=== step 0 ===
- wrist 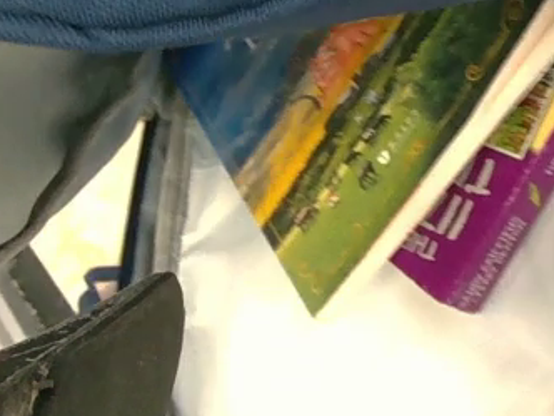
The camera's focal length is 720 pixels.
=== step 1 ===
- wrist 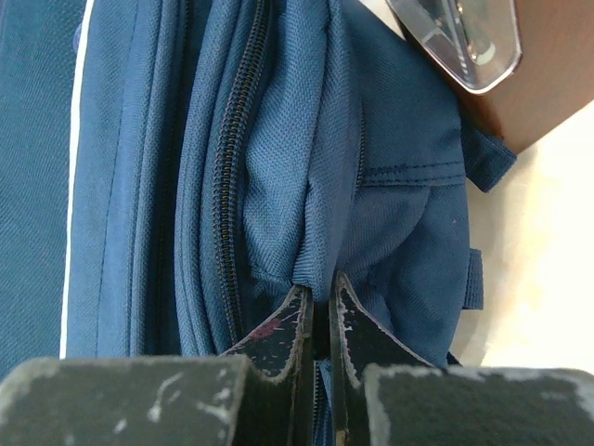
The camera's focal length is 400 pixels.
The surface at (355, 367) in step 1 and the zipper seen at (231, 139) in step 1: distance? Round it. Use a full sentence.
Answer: The straight-line distance between the surface at (355, 367) in step 1 and the zipper seen at (231, 139) in step 1 is 7 cm.
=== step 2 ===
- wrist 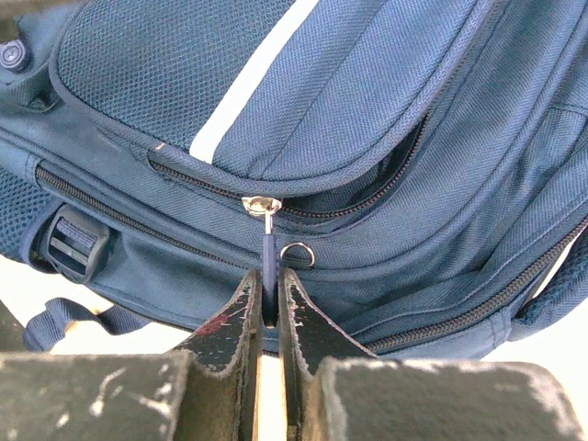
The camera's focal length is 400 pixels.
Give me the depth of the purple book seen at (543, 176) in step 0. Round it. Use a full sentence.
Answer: The estimated depth of the purple book seen at (543, 176) in step 0 from the camera is 28 cm.
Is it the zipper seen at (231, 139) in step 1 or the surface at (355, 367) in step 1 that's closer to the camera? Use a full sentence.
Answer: Of the zipper seen at (231, 139) in step 1 and the surface at (355, 367) in step 1, the one in front from the camera's view is the surface at (355, 367) in step 1.
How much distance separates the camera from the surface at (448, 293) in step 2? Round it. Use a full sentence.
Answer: The estimated depth of the surface at (448, 293) in step 2 from the camera is 16 cm.
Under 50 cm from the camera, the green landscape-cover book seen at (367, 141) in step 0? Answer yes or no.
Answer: yes
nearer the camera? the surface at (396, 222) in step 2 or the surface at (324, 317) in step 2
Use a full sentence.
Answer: Looking at the surface at (396, 222) in step 2 and the surface at (324, 317) in step 2, what sits nearer the lens is the surface at (324, 317) in step 2.
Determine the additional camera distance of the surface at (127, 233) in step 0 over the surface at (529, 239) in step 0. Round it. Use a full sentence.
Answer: Taking the surface at (529, 239) in step 0 as the reference, the surface at (127, 233) in step 0 is farther away by 15 cm.
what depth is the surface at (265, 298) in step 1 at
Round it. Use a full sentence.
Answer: The image puts the surface at (265, 298) in step 1 at a depth of 12 cm.
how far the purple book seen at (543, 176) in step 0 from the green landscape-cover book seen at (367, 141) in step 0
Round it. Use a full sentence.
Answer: The real-world distance between the purple book seen at (543, 176) in step 0 and the green landscape-cover book seen at (367, 141) in step 0 is approximately 7 cm.
